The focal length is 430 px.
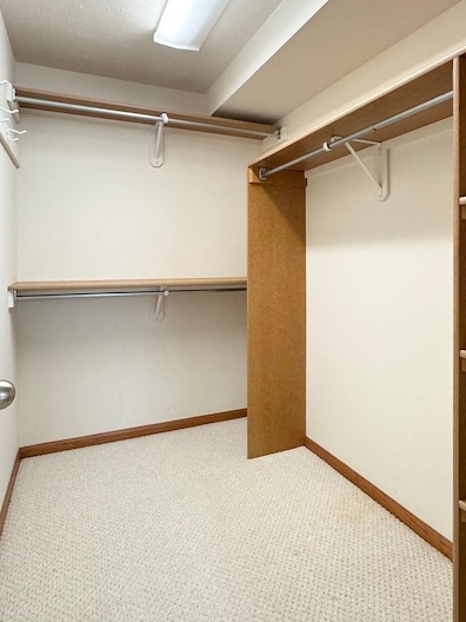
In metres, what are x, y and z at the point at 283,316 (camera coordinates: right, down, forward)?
(0.33, 0.02, 2.72)

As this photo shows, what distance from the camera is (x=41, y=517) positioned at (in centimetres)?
225

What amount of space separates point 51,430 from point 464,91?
292 centimetres

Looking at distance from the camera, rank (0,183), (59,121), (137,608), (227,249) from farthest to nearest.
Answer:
1. (227,249)
2. (59,121)
3. (0,183)
4. (137,608)

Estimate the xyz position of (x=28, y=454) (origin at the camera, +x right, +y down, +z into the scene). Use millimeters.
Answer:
(-1256, 865, 2893)

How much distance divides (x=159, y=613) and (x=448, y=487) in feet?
3.91

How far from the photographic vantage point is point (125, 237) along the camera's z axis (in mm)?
2929

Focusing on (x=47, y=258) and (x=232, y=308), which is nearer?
(x=47, y=258)

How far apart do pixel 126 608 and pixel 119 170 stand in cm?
234

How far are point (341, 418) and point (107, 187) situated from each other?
2.07m

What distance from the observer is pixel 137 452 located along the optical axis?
2.89m

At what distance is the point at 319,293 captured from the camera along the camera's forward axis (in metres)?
2.62

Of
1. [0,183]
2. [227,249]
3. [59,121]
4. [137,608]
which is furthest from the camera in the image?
[227,249]

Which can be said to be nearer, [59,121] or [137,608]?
[137,608]

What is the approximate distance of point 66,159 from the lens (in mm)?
2715

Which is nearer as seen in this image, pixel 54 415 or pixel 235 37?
pixel 235 37

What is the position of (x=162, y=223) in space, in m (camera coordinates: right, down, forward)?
(-0.48, -0.63, 3.00)

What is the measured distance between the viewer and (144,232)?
297cm

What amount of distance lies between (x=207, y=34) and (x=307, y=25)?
0.68 metres

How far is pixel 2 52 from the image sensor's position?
2.07 metres

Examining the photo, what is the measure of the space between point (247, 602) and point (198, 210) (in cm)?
230

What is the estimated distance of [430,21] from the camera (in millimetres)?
1592

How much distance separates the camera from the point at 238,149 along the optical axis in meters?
3.11
